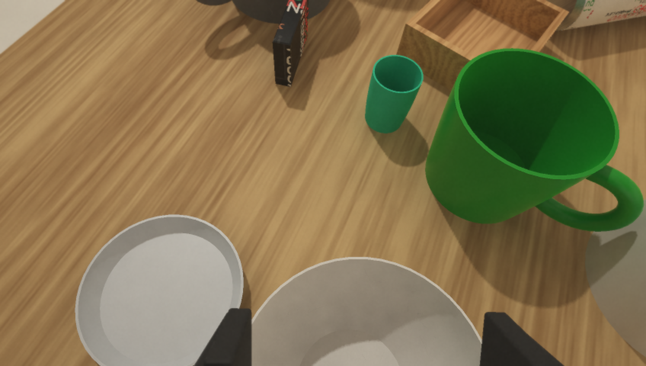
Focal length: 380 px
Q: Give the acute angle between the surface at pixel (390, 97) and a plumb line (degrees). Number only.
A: 0
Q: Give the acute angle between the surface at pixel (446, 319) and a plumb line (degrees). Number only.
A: 18
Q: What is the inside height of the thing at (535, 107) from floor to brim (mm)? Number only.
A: 64
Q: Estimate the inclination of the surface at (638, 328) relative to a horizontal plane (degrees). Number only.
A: 90
